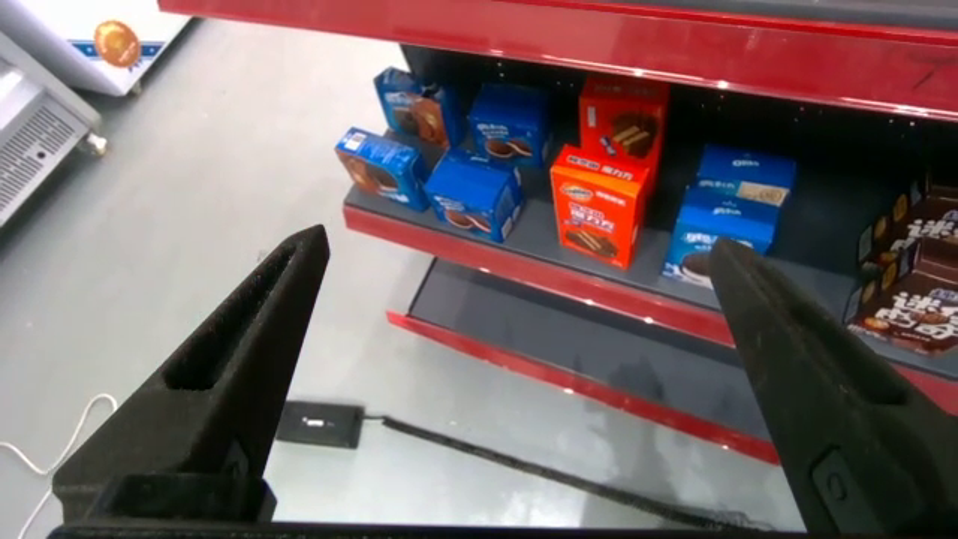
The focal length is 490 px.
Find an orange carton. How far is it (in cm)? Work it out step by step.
Location: (600, 186)
Opposite edges: (554, 195), (641, 219)
Span in the image = sqrt((641 - 554)**2 + (219 - 195)**2) = 90 px
Real span ~ 10.4 cm
Depth = focal length * real span / span in the image = 490 * 10.4 / 90 = 56.6 cm
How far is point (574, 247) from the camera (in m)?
0.693
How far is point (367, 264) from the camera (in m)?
1.338
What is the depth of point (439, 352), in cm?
119.8
